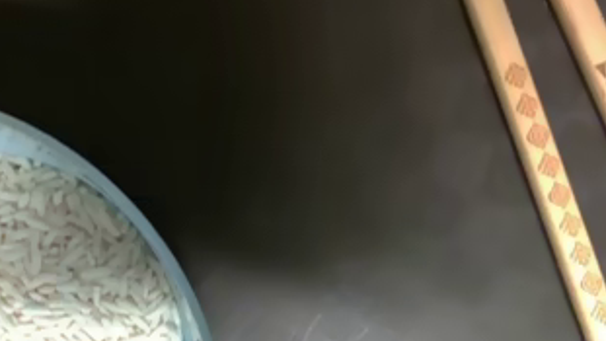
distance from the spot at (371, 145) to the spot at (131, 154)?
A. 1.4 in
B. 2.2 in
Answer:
B
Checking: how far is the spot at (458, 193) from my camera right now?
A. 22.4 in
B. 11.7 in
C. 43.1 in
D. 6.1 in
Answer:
D
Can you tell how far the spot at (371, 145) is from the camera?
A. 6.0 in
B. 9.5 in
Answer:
A
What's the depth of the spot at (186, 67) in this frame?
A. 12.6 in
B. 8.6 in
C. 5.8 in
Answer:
C
